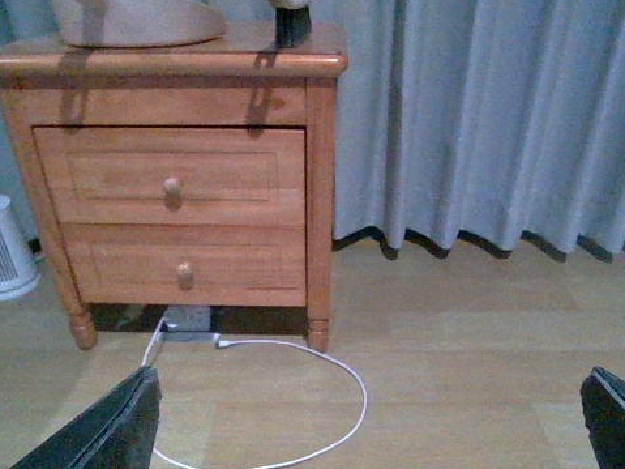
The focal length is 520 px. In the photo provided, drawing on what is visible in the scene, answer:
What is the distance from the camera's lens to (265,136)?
722mm

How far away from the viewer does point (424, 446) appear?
0.743 meters

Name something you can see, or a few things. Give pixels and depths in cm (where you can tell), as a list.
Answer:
- brush (287,9): 71.2 cm
- white cable (364,408)
- dustpan (131,12)

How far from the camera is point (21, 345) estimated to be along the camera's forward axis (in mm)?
960

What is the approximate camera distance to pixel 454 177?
41.38 inches

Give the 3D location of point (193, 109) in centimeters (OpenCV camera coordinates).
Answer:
(-15.8, -16.6, 70.6)

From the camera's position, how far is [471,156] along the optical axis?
3.430ft

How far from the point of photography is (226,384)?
2.794 ft

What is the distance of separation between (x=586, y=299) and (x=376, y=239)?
0.484 meters

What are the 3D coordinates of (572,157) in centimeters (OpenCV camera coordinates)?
(52.6, -15.6, 104.8)

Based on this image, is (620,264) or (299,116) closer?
(299,116)

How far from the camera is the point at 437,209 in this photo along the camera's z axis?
1101mm

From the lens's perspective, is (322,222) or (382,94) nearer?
(322,222)

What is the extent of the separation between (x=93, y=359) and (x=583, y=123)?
3.359 feet

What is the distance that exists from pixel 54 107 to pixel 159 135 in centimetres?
14.2

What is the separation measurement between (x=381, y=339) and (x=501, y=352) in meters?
0.219

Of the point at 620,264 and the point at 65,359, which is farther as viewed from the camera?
the point at 620,264

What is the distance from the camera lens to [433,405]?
2.672 feet
